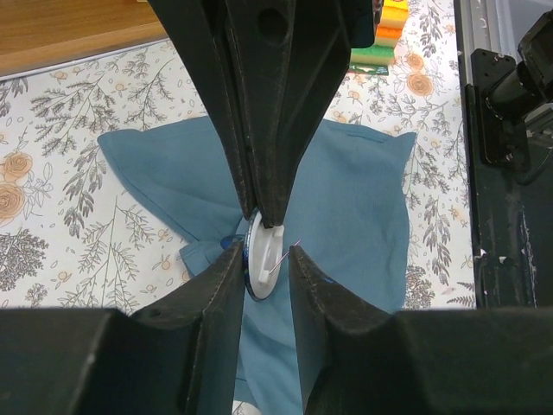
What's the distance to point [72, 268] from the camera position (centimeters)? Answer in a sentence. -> By my estimate, point [72, 268] is 32.7 cm from the camera.
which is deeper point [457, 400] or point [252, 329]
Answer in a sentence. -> In terms of distance to the camera, between point [457, 400] and point [252, 329] the larger belongs to point [252, 329].
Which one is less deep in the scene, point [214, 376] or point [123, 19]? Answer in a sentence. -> Of point [214, 376] and point [123, 19], the lower depth value goes to point [214, 376].
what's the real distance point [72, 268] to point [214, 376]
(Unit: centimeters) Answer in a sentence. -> As the crow flies, point [72, 268] to point [214, 376] is 31.3 cm.
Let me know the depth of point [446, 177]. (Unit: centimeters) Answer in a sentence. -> The depth at point [446, 177] is 43.3 cm.
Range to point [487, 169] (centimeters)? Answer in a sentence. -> The camera's distance to point [487, 169] comes out to 44.9 cm.
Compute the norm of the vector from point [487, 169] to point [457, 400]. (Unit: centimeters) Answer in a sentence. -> Going straight from point [487, 169] to point [457, 400] covers 50.7 cm.
